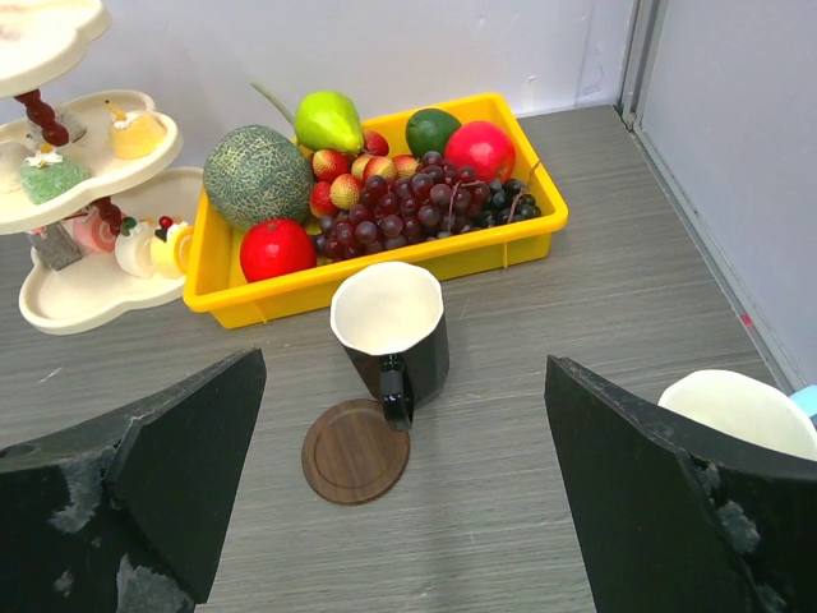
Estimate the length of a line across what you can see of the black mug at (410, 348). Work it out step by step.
Actual span ~ 11.5 cm
Edge pixels: (364, 271), (438, 394)
Span in the image = sqrt((438 - 364)**2 + (394 - 271)**2) = 144 px
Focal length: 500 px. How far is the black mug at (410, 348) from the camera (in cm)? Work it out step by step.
Depth = focal length * actual span / span in the image = 500 * 11.5 / 144 = 39.9 cm
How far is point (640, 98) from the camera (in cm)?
67.0
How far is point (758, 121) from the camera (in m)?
0.448
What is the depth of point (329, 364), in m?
0.471
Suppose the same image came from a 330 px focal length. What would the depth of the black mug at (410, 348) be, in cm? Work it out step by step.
Depth = focal length * actual span / span in the image = 330 * 11.5 / 144 = 26.4 cm
